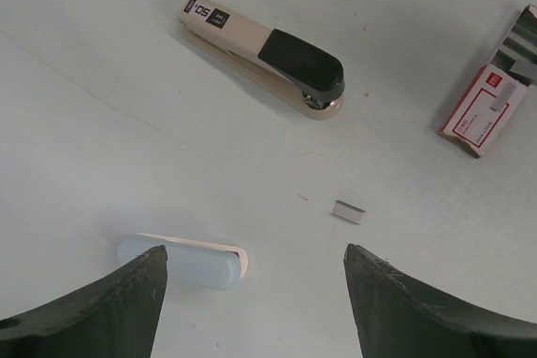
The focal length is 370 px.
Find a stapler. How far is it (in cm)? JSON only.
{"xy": [304, 76], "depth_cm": 26.1}
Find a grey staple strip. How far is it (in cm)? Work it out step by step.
Pixel: (510, 88)
Endpoints: (494, 110), (513, 83)
Apparent span = sqrt((513 - 494)^2 + (110 - 83)^2) = 33 px
Real span ≈ 2.6 cm
Depth = focal length * real span / apparent span = 370 * 2.6 / 33 = 29.2 cm
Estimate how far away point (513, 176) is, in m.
0.306
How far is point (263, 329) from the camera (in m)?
0.323
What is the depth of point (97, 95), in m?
0.332
